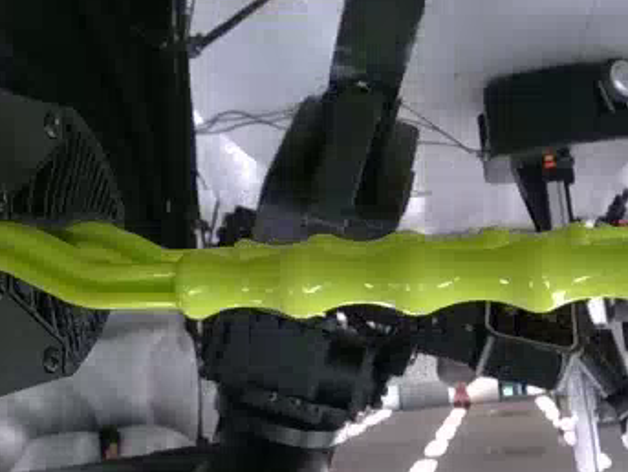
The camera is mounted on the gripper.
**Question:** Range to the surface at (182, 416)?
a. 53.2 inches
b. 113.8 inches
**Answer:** a.

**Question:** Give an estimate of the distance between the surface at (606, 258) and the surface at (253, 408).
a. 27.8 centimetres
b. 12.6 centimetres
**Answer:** a.

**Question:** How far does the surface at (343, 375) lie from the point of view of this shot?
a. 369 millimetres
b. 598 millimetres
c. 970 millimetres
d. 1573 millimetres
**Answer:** a.

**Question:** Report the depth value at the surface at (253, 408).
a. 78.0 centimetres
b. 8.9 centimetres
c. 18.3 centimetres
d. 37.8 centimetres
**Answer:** d.

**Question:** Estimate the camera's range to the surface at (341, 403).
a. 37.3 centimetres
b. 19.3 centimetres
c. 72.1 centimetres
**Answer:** a.

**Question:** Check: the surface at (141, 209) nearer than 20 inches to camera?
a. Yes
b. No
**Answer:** b.

